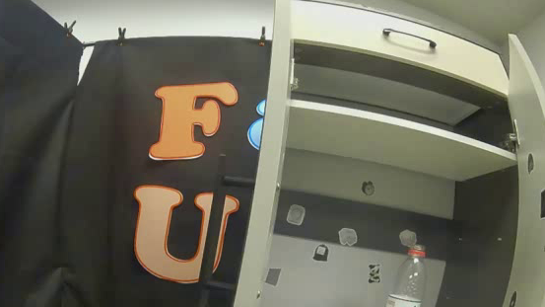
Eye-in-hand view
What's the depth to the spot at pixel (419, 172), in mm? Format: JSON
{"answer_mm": 818}
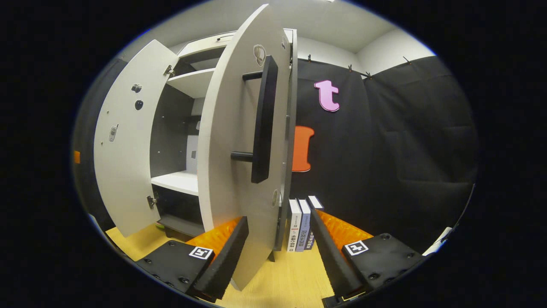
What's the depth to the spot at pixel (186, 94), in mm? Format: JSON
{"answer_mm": 514}
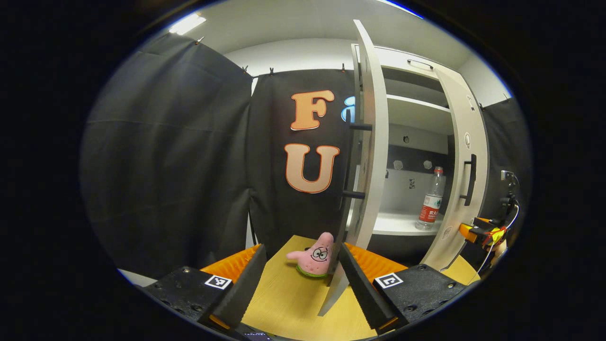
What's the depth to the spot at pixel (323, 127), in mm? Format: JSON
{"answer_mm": 906}
